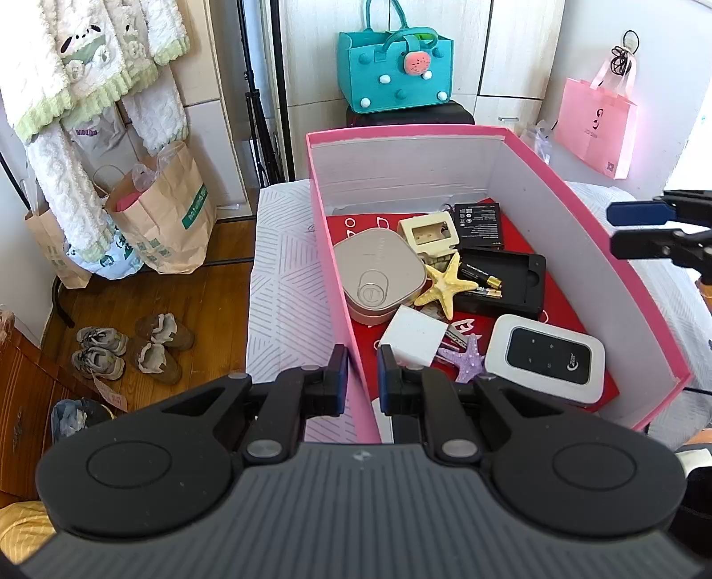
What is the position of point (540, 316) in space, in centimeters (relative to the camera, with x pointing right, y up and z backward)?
(15.1, -3.3, -24.5)

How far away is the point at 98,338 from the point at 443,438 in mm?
1262

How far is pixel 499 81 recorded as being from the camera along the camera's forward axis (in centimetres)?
100.6

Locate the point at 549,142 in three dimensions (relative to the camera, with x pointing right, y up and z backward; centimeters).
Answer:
(77.8, 53.9, -110.8)

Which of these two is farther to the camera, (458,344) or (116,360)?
(116,360)

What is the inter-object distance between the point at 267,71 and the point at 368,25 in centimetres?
39.9

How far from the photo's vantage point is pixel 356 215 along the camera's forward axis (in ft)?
1.10

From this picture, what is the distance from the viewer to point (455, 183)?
0.34 metres

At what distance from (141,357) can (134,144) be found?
741 millimetres

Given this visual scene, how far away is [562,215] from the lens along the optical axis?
249 millimetres

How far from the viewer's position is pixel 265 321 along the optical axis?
280 millimetres

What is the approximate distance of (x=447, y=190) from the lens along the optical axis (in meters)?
0.35

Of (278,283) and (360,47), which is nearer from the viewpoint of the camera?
(278,283)

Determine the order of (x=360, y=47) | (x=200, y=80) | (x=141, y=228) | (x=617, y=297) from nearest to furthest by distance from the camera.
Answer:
(x=617, y=297) < (x=360, y=47) < (x=141, y=228) < (x=200, y=80)

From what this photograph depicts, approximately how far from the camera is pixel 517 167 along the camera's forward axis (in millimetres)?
298

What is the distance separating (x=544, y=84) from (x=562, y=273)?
4.057ft

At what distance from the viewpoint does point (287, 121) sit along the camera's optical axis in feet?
2.48

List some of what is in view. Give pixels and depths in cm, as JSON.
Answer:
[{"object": "beige case", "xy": [378, 273], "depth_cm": 27.3}, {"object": "purple starfish", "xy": [470, 358], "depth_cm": 23.8}, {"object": "white cube", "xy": [415, 336], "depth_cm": 24.2}, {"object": "pink box", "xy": [592, 232], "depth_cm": 21.7}, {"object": "yellow starfish", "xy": [442, 282], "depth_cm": 26.7}, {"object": "white router", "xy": [544, 358], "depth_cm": 21.6}]
